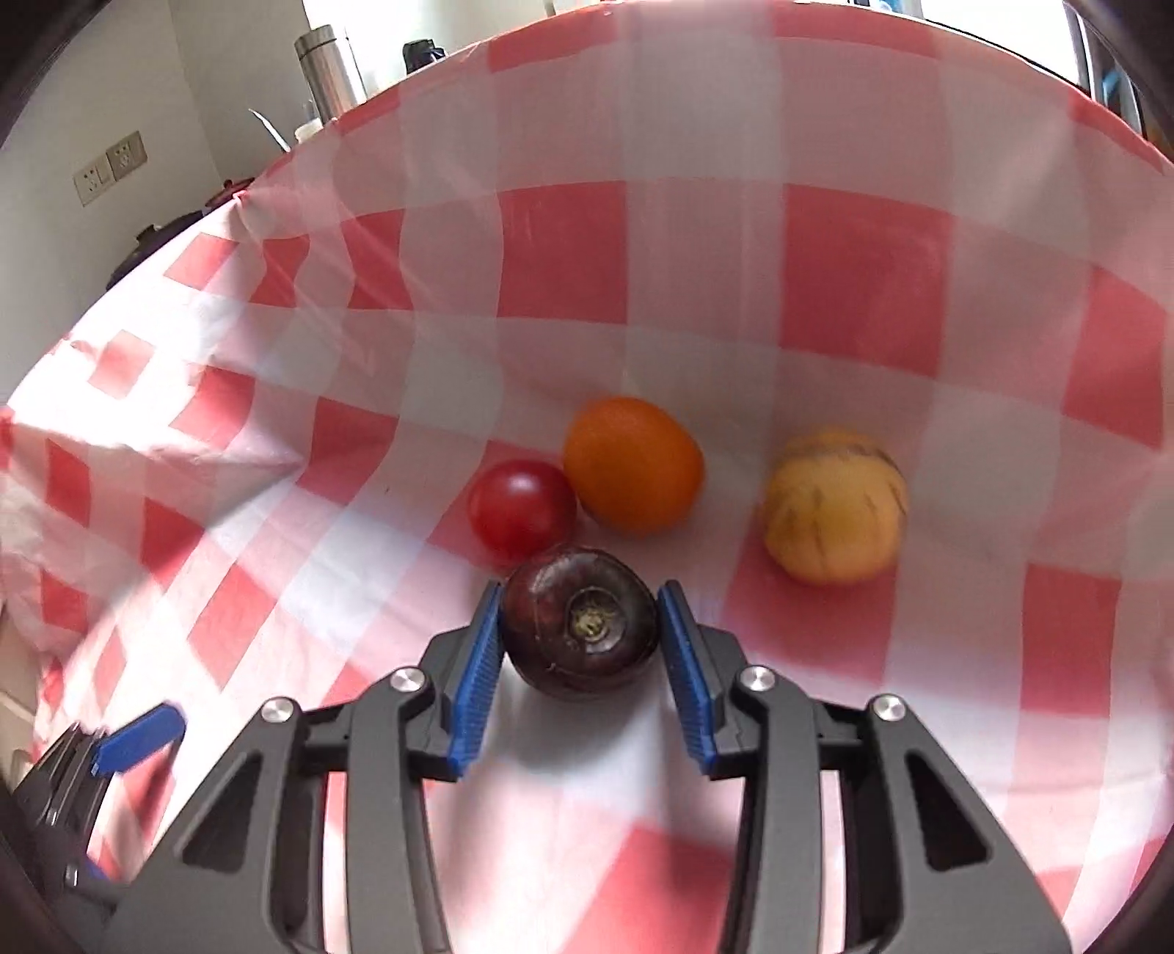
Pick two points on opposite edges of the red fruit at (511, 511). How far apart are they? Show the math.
Real size ≈ 3.6 cm
Opposite edges: (472, 528), (571, 486)
Size in pixels = sqrt((571 - 472)^2 + (528 - 486)^2) = 108 px
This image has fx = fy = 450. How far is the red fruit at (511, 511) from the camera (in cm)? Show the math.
Depth = focal length * real size / size in pixels = 450 * 3.6 / 108 = 15.0 cm
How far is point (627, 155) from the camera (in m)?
0.126
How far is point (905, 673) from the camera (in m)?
0.104
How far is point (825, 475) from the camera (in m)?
0.110
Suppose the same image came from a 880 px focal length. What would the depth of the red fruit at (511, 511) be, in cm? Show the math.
Depth = focal length * real size / size in pixels = 880 * 3.6 / 108 = 29.3 cm
